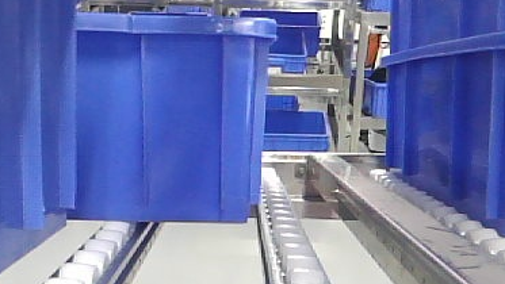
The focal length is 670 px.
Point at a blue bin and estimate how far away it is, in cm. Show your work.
Pixel: (172, 123)
Endpoints: (171, 219), (177, 15)
Apparent size = √((177 - 171)² + (219 - 15)²) = 204 px
True size ≈ 16.5 cm
Depth = focal length · true size / apparent size = 670 · 16.5 / 204 = 54.2 cm
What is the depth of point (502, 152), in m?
0.566
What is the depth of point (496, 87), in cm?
56.9
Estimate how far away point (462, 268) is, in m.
0.413
